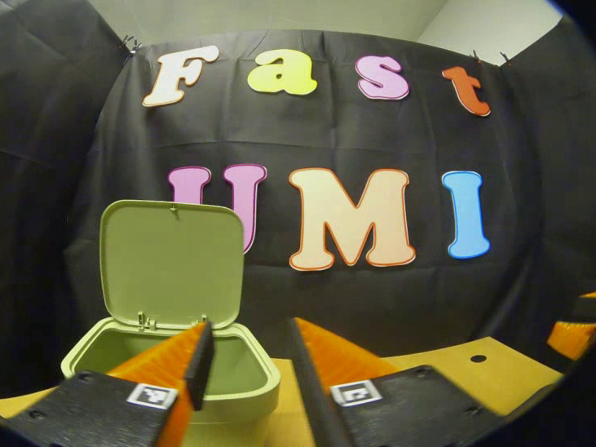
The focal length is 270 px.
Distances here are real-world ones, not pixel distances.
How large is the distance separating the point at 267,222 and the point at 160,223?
397mm

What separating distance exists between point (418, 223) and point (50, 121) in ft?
3.488

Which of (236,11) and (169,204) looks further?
(236,11)

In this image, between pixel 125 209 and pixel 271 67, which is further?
pixel 271 67

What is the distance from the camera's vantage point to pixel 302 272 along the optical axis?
2.185 ft

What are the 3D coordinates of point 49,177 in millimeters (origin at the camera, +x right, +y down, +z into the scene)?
(-671, -129, 459)

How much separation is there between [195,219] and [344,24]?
86.40 inches

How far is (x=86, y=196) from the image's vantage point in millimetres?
635

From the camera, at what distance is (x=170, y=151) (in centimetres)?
68.4

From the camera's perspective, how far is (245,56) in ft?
2.334

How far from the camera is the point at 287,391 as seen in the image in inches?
18.71

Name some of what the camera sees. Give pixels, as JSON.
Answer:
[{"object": "pale green desktop bin", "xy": [227, 403]}]

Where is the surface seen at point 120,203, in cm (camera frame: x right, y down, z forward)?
(-20.7, -2.3, 25.4)

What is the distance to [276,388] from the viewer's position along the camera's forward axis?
0.184 metres

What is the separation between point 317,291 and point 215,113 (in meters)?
0.647

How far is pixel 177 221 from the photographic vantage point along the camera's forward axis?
0.291 meters

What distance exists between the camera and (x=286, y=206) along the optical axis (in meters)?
0.669

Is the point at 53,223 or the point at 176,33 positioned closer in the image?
the point at 53,223
